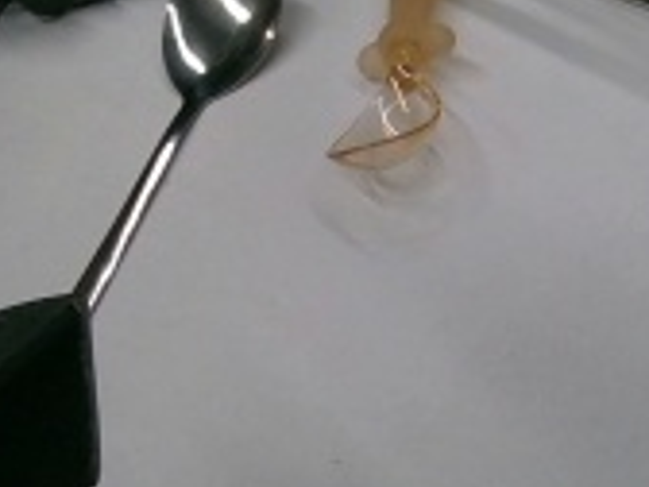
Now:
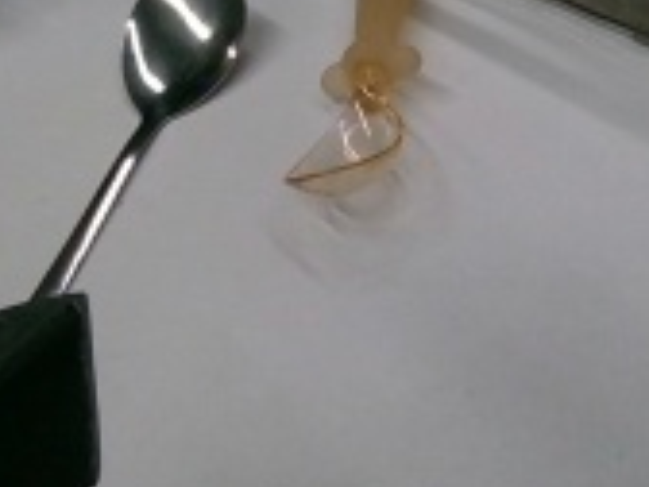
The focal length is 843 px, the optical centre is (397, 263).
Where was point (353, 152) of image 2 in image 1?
[392, 128]
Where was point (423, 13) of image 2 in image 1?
out of view
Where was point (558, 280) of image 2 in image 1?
[594, 247]
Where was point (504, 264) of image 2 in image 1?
[541, 233]
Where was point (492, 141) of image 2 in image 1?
[526, 116]
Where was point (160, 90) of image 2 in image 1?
[201, 72]
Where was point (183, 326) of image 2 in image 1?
[232, 296]
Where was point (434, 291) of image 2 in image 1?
[474, 260]
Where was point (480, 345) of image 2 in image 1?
[520, 310]
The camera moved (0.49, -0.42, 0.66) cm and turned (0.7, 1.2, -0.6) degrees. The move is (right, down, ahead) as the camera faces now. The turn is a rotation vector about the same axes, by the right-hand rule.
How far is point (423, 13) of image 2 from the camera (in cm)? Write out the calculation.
Match in image 1: out of view, so can't triangulate
Depth by eye ≈ 24.6 cm
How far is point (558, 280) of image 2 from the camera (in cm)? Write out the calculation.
Match in image 1: (594, 247)
Lens distortion: small
Without the rotation = (594, 247) rotated by (-0.7, -1.2, 0.6) degrees = (576, 259)
Parallax in y = 259 − 280 = -21 px
Pixels from centre = 259 − 263 = -4 px
Depth = (focal length × move down − pixels from centre × move ahead) ÷ parallax = (843 × (-0.42) − (-4) × 0.66) ÷ (-21) = (-354.06 − (-2.64)) ÷ (-21) = -351.42 ÷ (-21) = 16.7 cm
